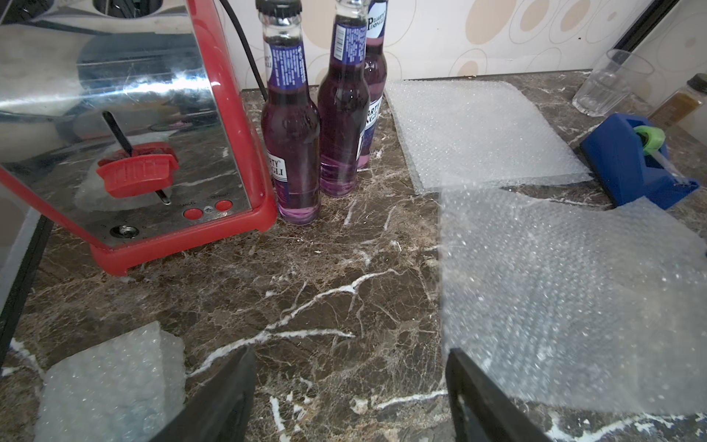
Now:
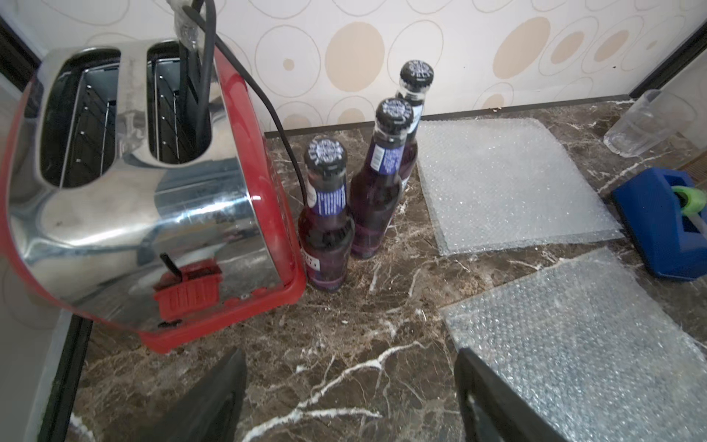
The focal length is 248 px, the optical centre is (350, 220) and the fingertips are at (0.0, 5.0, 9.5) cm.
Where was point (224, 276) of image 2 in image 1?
[180, 167]
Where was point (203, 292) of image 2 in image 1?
[154, 168]
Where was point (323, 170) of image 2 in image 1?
[274, 8]
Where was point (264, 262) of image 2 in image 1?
[227, 164]
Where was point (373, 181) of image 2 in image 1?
[338, 76]
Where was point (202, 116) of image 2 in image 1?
out of view
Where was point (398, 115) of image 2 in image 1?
out of view
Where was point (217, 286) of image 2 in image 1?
[170, 169]
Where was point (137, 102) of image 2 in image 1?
out of view
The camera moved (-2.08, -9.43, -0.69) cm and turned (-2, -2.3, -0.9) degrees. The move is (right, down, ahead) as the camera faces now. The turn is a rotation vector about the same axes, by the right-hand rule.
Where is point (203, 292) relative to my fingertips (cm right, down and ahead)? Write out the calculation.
Same point in image 1: (154, 168)
Lens distortion: small
Without the rotation = (154, 168) rotated by (2, 2.3, 0.9) degrees = (169, 158)
Parallax in y = 158 − 292 = -134 px
Pixels from centre = 158 − 220 = -62 px
Depth = (focal length × move down − pixels from centre × move ahead) / parallax = (248 × (-9.43) − (-62) × (-0.69)) / (-134) = (-2338.64 − 42.78) / (-134) = -2381.42 / (-134) = 17.8 cm
Right of the camera ≈ -10.5 cm
Down from the camera ≈ 4.8 cm
Offset = (right, down, depth) − fingertips = (-10.5, 4.8, 17.8) − (0.0, 5.0, 9.5) = (-10.5, -0.2, 8.3) cm
Is that point where the fingertips would close? no
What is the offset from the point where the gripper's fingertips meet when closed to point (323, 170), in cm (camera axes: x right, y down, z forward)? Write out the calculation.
Same point in image 1: (274, 8)
Lens distortion: small
Without the rotation = (274, 8) rotated by (2, 2.3, 0.9) degrees = (286, -6)
Parallax in y = -6 − 170 = -176 px
Pixels from centre = -6 − 220 = -226 px
Depth = (focal length × move down − pixels from centre × move ahead) / parallax = (248 × (-9.43) − (-226) × (-0.69)) / (-176) = (-2338.64 − 155.94) / (-176) = -2494.58 / (-176) = 14.2 cm
Right of the camera ≈ -1.5 cm
Down from the camera ≈ -2.7 cm
Offset = (right, down, depth) − fingertips = (-1.5, -2.7, 14.2) − (0.0, 5.0, 9.5) = (-1.5, -7.7, 4.7) cm
Is that point where the fingertips would close? no
